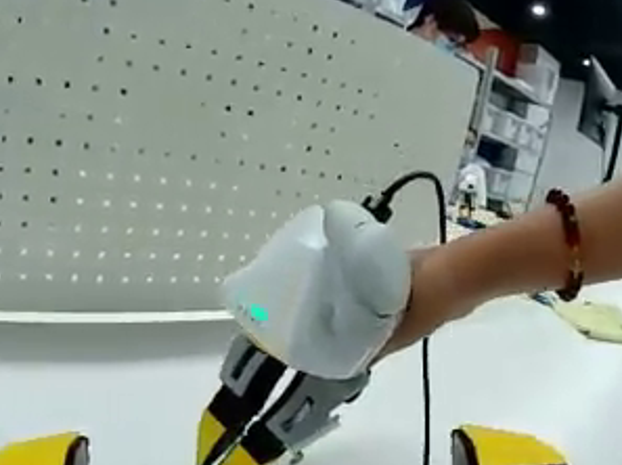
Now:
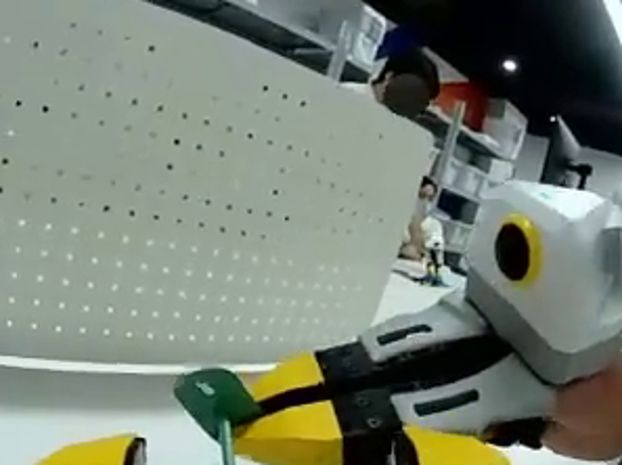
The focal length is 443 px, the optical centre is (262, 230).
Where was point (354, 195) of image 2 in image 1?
[408, 131]
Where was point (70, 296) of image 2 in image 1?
[135, 245]
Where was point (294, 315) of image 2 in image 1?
hidden
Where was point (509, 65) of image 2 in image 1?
[538, 10]
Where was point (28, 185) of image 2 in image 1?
[83, 137]
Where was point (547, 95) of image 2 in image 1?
[577, 39]
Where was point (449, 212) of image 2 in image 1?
[488, 159]
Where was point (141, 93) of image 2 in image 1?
[191, 39]
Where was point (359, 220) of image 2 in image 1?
[413, 157]
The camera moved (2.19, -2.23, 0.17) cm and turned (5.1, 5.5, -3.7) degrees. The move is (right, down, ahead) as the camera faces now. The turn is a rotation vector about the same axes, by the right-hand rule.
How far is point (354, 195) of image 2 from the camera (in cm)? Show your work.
Same point in image 1: (408, 131)
Lens distortion: too large to triangulate
Depth by eye ≈ 55.3 cm
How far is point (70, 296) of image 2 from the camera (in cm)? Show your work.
Same point in image 1: (135, 245)
Lens distortion: too large to triangulate
Depth by eye ≈ 40.1 cm
